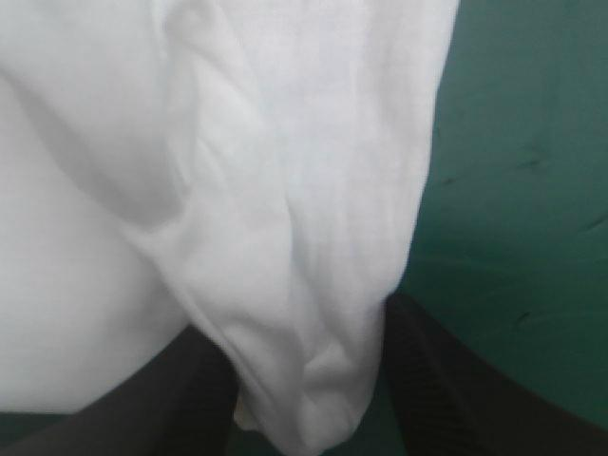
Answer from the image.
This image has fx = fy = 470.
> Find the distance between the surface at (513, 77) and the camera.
10.2 cm, roughly.
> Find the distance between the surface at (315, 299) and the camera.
11.0 cm, roughly.
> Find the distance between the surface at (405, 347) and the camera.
10.1 cm, roughly.
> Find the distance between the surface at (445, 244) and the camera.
11.2 cm, roughly.
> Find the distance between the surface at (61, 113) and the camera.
10.2 cm, roughly.
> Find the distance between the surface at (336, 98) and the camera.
10.4 cm, roughly.
